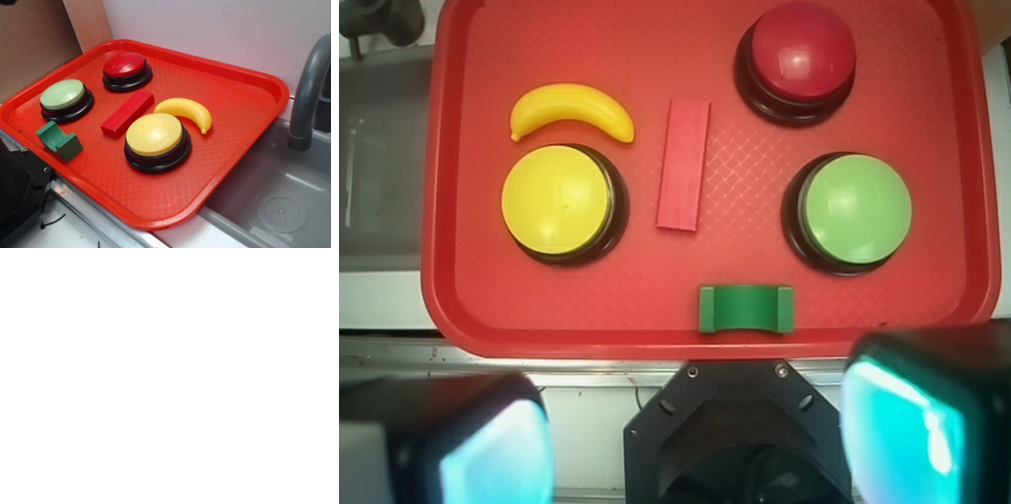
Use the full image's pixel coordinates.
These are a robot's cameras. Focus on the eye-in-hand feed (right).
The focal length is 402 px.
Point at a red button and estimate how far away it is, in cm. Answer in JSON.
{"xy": [802, 53], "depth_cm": 26.2}
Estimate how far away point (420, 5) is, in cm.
29.1
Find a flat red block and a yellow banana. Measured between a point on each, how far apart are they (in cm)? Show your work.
Flat red block: at (684, 166), depth ~ 27.9 cm
Yellow banana: at (571, 109), depth ~ 27.4 cm
Offset in the image plane ~ 8.7 cm
Depth offset = 27.9 - 27.4 = 0.5 cm
Distance = sqrt(offset in the image plane**2 + depth offset**2) = sqrt(8.7**2 + 0.5**2) = 8.7 cm
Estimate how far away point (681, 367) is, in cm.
26.5
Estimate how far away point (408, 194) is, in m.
0.287
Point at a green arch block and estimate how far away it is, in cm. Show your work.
Position in the image: (747, 310)
Edges: (698, 309), (793, 309)
Size in pixels = 793 - 698 = 95 px
True size ~ 6.4 cm
Distance from the camera = focal length * true size / size in pixels = 402 * 6.4 / 95 = 27.1 cm
